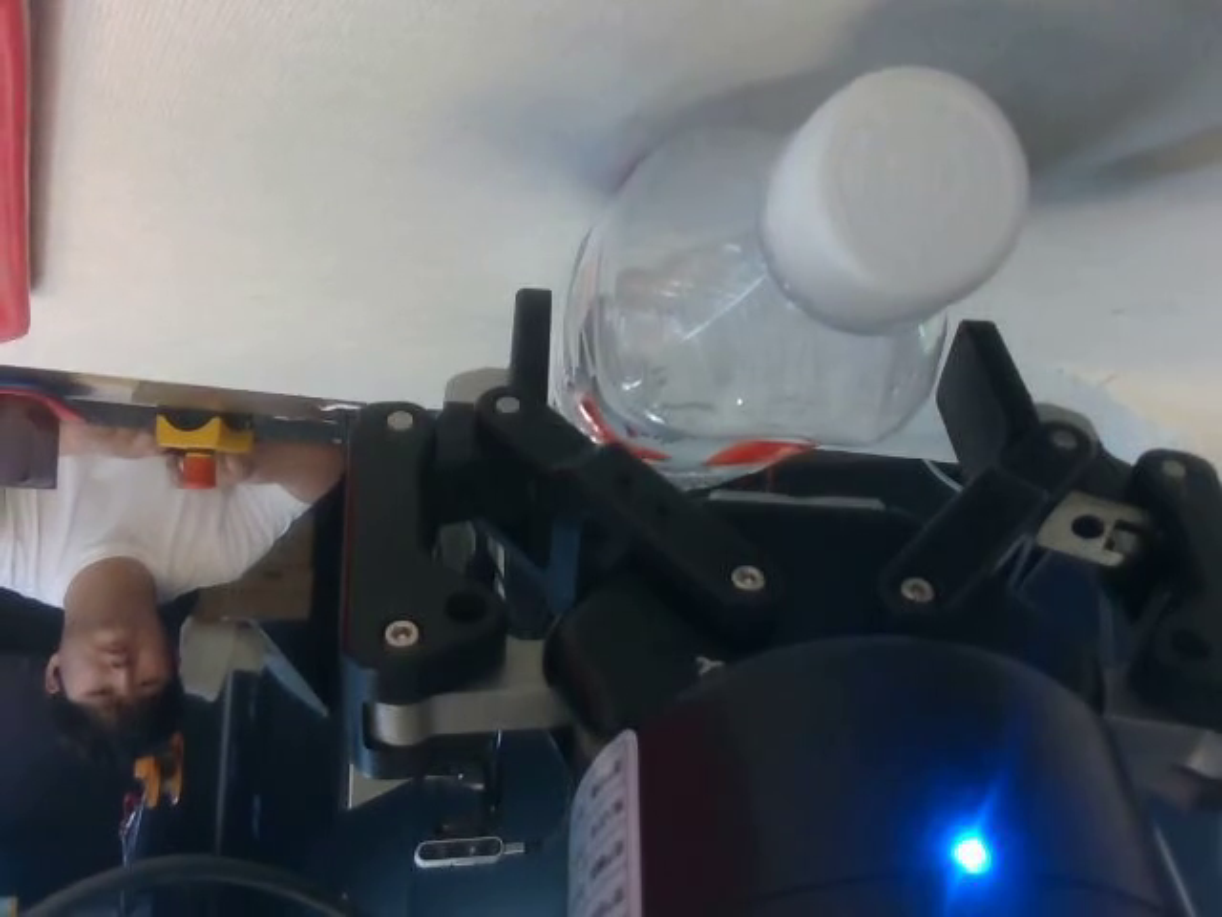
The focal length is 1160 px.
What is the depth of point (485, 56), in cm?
19.0
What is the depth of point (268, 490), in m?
1.95
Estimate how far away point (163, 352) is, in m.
0.55
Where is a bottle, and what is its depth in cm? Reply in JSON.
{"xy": [787, 339], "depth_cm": 19.0}
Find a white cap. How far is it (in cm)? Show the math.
Pixel: (898, 190)
Endpoints: (811, 118), (979, 286)
Size in pixels = sqrt((979 - 811)^2 + (286 - 118)^2) = 238 px
True size: about 3.1 cm
Distance from the camera = focal length * true size / size in pixels = 1160 * 3.1 / 238 = 15.1 cm
